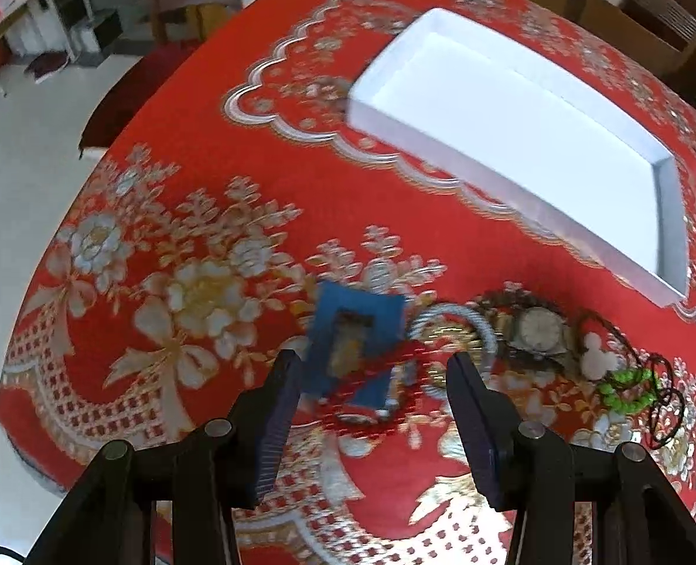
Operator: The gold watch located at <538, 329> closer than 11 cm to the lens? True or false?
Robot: false
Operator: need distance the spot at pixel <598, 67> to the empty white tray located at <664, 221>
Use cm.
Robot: I get 29 cm.
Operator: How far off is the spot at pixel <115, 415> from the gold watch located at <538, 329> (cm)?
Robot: The distance is about 28 cm.
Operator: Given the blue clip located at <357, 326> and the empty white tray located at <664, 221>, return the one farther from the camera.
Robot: The empty white tray lies farther out.
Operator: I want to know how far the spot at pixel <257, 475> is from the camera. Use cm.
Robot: It's roughly 7 cm from the lens.
